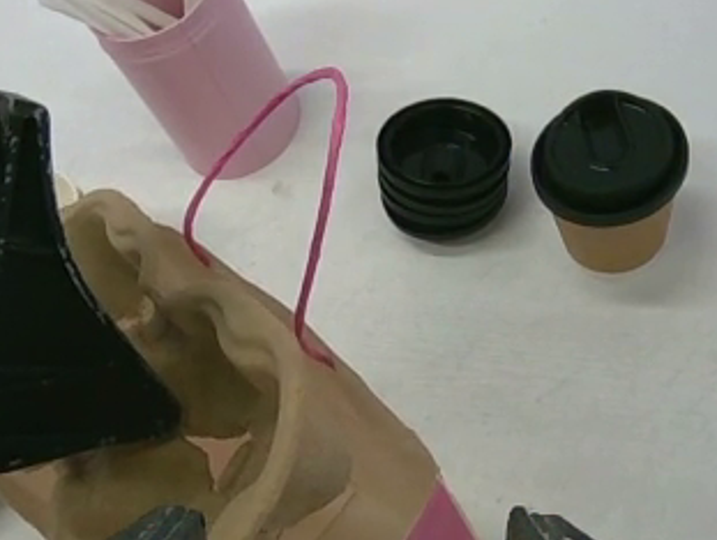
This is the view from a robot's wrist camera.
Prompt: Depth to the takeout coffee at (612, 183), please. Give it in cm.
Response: 51.3 centimetres

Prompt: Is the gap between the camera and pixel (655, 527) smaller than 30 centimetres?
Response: no

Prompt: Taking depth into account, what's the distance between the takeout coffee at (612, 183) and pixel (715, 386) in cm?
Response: 14.0 centimetres

